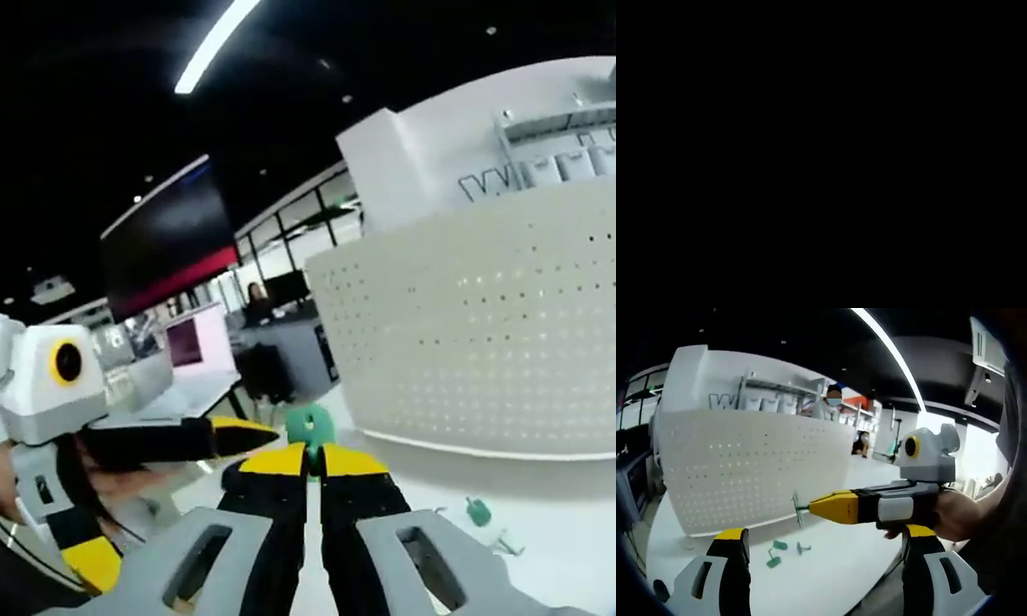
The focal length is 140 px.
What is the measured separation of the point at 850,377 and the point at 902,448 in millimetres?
3841

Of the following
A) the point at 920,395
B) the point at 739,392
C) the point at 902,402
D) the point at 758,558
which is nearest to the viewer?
the point at 758,558

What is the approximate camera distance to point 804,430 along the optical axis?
42.6 cm

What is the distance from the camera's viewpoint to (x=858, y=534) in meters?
0.441

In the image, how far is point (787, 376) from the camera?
2502 millimetres

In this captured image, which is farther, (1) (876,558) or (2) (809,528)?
(2) (809,528)

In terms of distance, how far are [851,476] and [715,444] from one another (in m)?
0.976

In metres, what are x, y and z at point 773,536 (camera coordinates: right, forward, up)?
(-0.161, 0.377, -0.230)

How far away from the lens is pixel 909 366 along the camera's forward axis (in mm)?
2013

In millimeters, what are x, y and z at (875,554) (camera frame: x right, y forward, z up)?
(165, 347, -289)

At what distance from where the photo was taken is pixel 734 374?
174.5 centimetres

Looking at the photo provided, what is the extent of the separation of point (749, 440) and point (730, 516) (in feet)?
0.786

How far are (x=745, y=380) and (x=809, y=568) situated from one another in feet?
7.591

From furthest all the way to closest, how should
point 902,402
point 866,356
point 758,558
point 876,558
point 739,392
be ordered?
point 902,402 > point 866,356 > point 739,392 > point 876,558 > point 758,558

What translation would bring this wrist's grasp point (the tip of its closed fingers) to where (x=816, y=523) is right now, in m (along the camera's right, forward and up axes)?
(-0.026, 0.359, -0.171)

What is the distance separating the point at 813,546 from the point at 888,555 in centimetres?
24.7

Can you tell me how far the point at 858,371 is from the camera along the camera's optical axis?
278.4cm

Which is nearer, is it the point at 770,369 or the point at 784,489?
the point at 784,489

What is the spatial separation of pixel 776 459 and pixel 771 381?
85.09 inches

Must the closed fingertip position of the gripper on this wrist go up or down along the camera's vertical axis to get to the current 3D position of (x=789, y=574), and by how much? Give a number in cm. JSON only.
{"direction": "down", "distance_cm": 22.6}

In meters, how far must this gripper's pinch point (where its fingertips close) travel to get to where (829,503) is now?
0.018

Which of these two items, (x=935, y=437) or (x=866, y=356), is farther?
(x=866, y=356)

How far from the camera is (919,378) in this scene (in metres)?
2.307

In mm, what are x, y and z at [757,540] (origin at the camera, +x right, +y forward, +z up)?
(-204, 339, -234)

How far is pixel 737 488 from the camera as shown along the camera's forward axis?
12.88 inches

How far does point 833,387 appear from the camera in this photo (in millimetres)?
1573

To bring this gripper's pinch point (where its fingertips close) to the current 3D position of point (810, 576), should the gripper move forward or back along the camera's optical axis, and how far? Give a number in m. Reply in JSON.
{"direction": "forward", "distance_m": 0.135}
